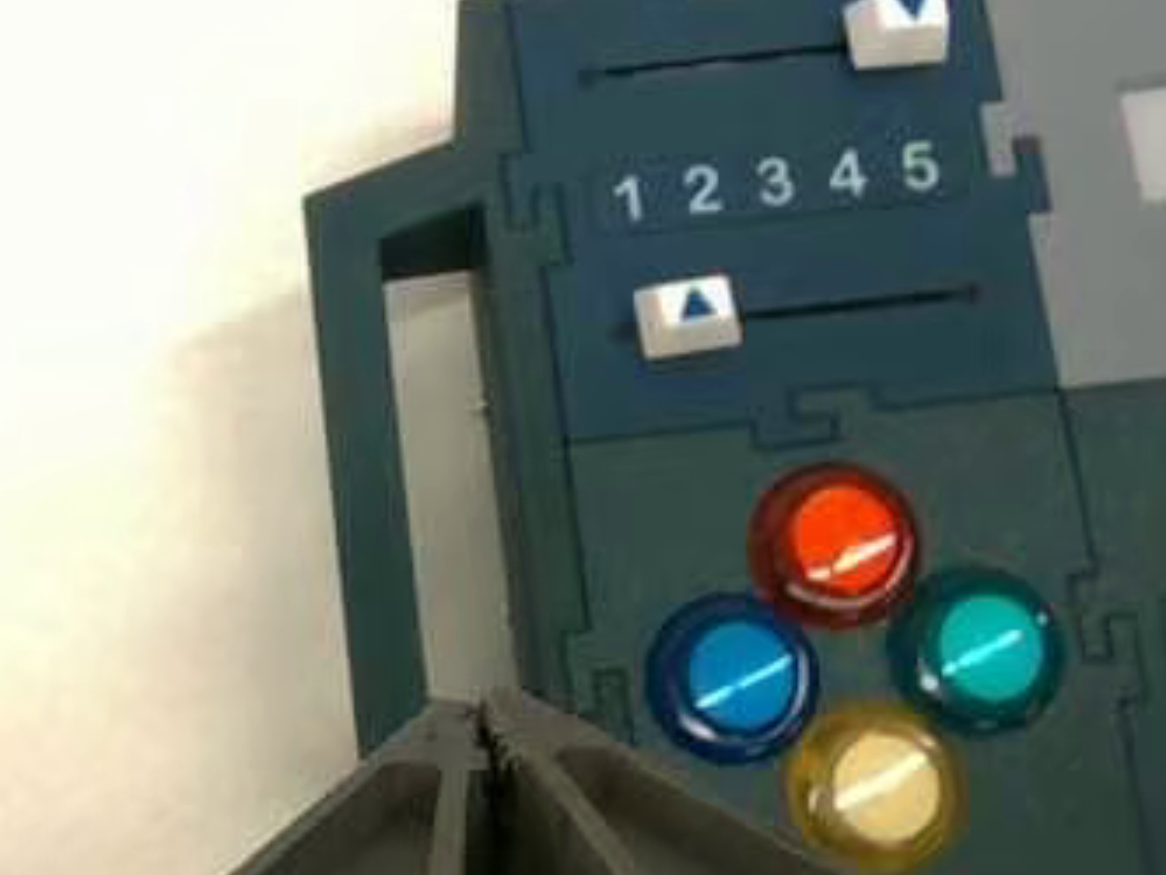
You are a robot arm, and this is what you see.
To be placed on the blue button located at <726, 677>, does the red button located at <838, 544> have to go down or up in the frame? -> Down
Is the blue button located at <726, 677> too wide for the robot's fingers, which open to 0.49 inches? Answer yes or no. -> Yes
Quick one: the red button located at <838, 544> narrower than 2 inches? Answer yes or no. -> Yes
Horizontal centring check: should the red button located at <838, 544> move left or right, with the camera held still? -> Left
